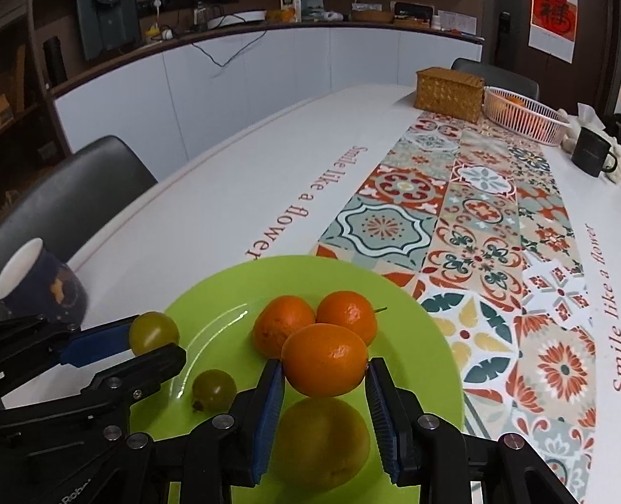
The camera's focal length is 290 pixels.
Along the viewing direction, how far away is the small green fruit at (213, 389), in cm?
Approximately 15.3 centimeters.

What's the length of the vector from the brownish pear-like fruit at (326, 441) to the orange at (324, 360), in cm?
Approximately 4.2 centimeters.

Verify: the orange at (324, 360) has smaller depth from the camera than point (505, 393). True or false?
True.

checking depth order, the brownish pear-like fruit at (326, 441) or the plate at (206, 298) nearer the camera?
The brownish pear-like fruit.

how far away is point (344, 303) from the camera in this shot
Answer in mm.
Approximately 174 millimeters.

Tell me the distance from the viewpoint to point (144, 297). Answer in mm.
Approximately 248 millimeters.

